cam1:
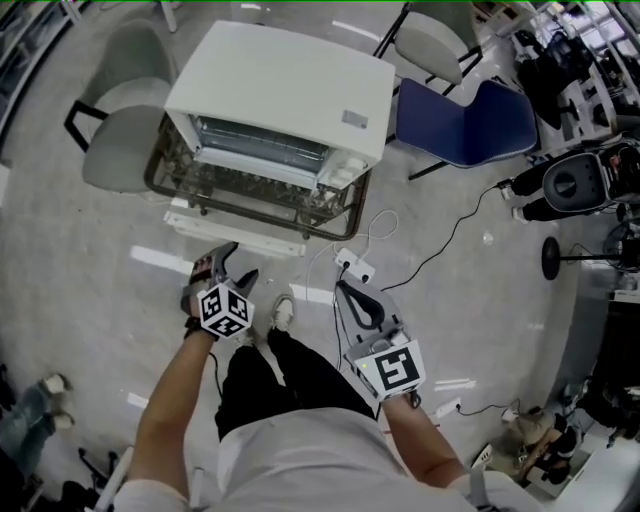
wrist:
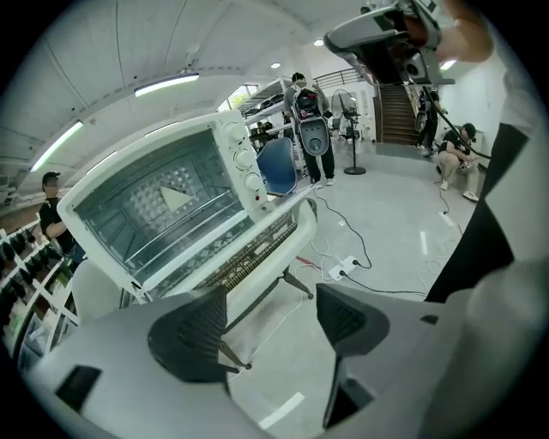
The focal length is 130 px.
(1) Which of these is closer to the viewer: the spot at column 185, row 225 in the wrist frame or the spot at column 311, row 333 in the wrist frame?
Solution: The spot at column 185, row 225 in the wrist frame, I think.
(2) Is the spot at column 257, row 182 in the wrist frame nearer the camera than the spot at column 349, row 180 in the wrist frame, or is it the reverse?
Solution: The spot at column 257, row 182 in the wrist frame is nearer.
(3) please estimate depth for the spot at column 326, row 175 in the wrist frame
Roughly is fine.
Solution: It's about 77 in away.
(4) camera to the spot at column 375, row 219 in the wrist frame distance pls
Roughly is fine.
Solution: It's roughly 42 in from the lens.
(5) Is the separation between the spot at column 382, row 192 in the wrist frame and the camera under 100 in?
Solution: yes
